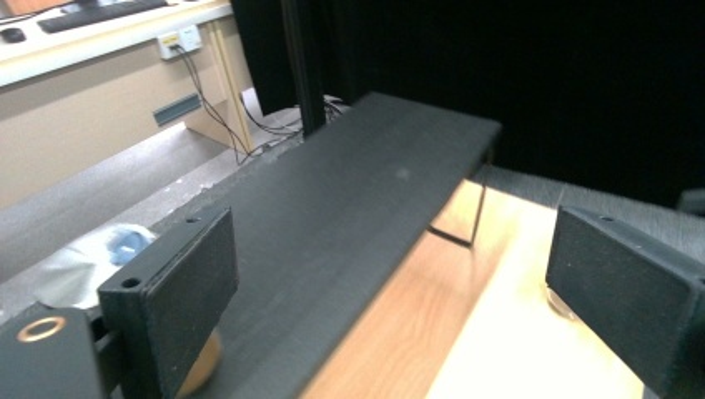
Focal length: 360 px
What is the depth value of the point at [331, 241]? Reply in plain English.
That's 0.38 m.
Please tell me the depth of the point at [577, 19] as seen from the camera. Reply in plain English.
Approximately 0.97 m.
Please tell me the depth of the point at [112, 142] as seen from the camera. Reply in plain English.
About 1.58 m from the camera.
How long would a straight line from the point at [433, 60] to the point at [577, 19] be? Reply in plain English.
Roughly 0.46 m.
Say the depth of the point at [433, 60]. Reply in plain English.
The camera is 1.29 m from the point at [433, 60].
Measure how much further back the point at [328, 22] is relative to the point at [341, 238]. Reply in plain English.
Depth difference is 1.13 m.
